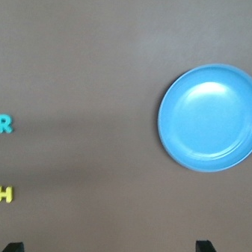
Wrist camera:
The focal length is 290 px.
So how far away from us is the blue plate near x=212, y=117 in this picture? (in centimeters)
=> 54.6 centimeters
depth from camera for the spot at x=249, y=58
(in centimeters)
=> 53.2 centimeters
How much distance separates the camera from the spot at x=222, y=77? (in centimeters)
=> 53.1 centimeters
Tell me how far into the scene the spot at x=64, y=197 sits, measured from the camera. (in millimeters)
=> 579 millimeters
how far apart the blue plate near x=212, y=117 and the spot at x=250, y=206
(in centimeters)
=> 20.4 centimeters
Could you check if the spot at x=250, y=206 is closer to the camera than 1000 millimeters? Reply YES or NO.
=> YES
